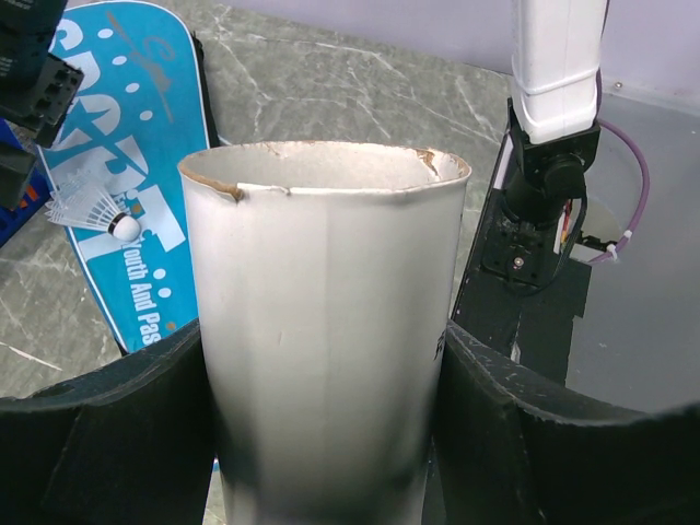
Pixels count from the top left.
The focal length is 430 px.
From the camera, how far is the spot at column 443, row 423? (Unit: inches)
4.5 inches

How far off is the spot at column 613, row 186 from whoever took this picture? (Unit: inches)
20.5 inches

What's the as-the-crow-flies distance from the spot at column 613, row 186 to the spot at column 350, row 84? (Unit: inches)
14.6 inches

